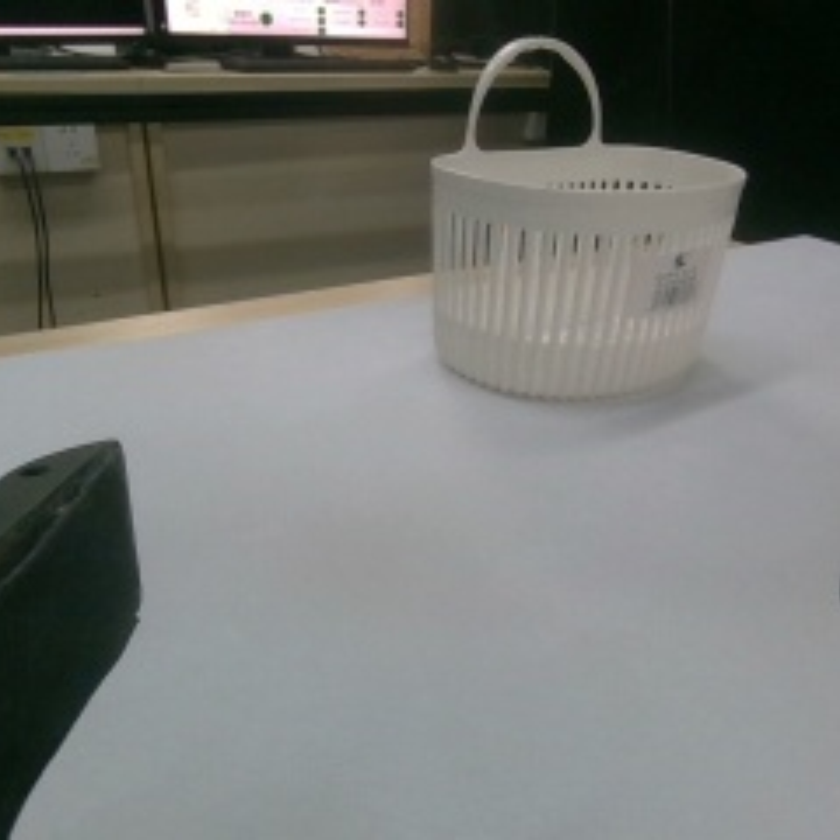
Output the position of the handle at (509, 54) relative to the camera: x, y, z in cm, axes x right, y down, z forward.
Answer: (4.7, -18.2, 37.6)
